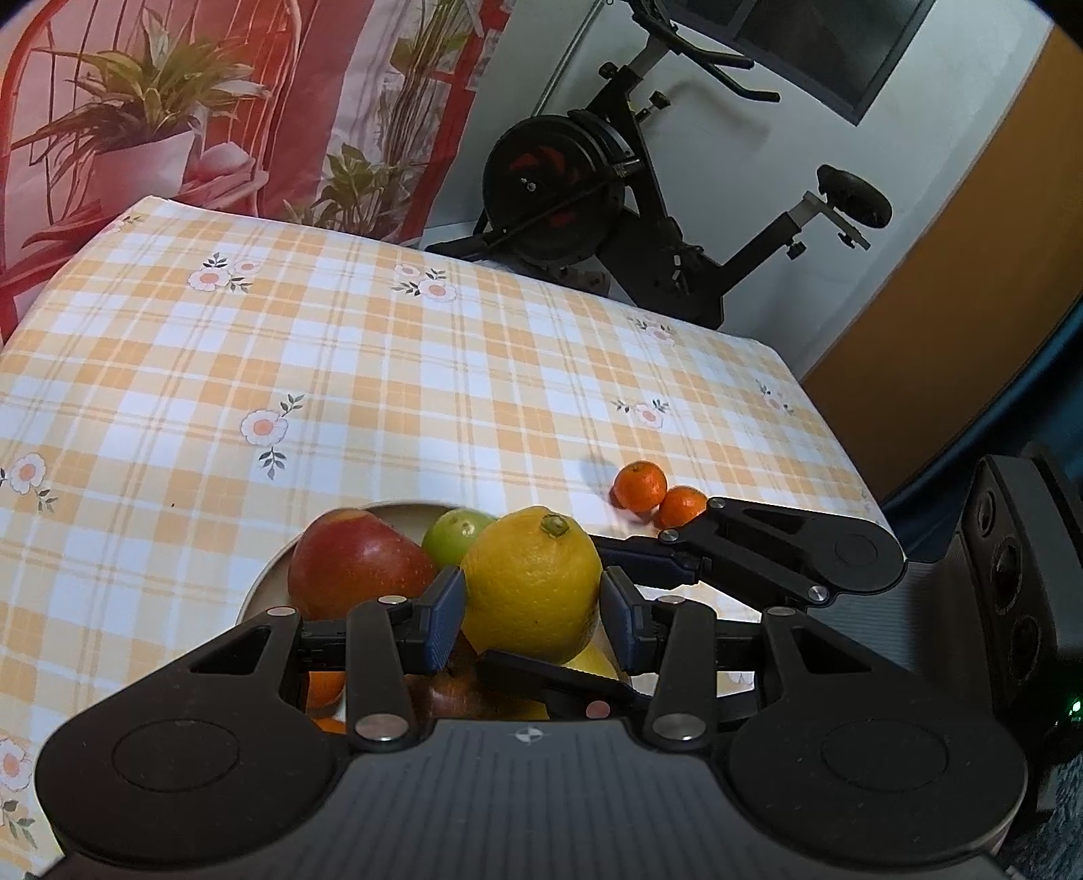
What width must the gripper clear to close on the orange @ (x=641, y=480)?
Close to 1.5 inches.
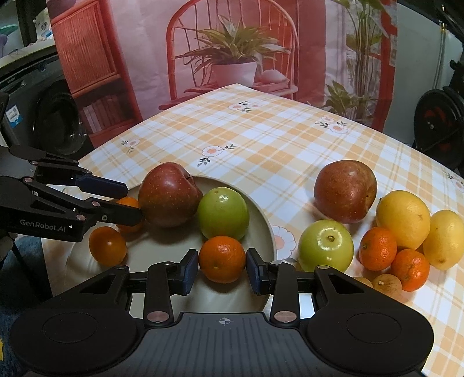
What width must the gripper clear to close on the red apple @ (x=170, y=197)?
Close to 2.2 inches.
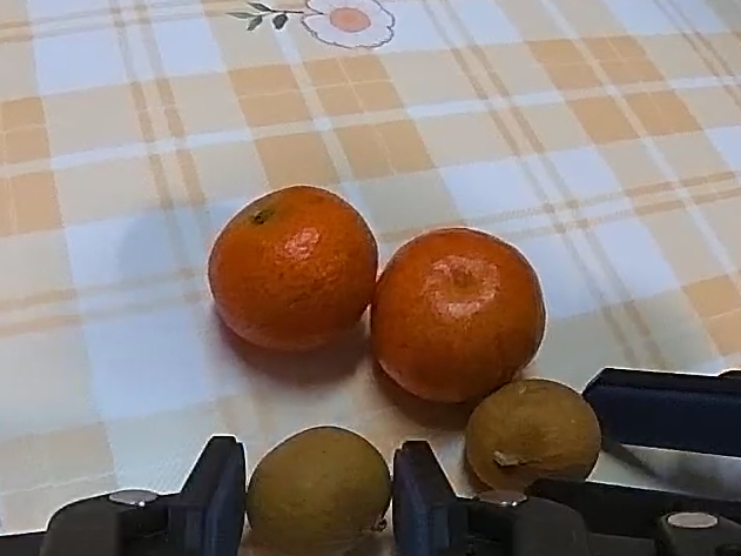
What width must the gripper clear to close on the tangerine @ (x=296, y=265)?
Close to 1.5 inches.
